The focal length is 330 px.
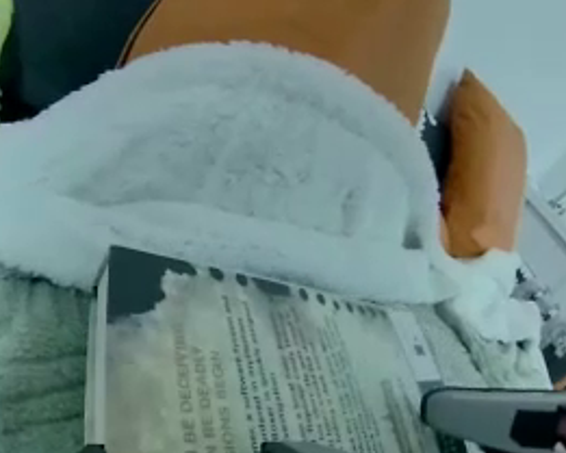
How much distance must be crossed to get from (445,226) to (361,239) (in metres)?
0.518

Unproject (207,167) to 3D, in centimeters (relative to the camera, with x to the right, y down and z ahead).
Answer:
(-4.8, -3.9, 21.2)

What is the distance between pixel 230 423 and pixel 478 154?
32.24 inches

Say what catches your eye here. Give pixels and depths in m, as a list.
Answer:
- book (228,436): 0.106 m
- white fleece throw (185,152): 0.205 m

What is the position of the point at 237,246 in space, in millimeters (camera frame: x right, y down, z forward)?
(-29, 12, 211)

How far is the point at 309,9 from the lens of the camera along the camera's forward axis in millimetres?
257

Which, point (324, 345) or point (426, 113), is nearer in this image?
point (324, 345)

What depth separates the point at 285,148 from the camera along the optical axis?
0.241 meters

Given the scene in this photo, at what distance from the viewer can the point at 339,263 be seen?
0.919ft

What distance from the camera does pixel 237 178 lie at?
0.739 feet

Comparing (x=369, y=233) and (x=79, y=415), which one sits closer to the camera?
(x=79, y=415)

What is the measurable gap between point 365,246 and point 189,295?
22.3cm

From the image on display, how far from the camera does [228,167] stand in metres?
0.220

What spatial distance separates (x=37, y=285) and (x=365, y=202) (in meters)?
0.269

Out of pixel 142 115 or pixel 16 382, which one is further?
pixel 142 115

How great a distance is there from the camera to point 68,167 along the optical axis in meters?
0.171

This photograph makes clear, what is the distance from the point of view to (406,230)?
0.446m

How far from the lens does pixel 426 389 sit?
186 mm
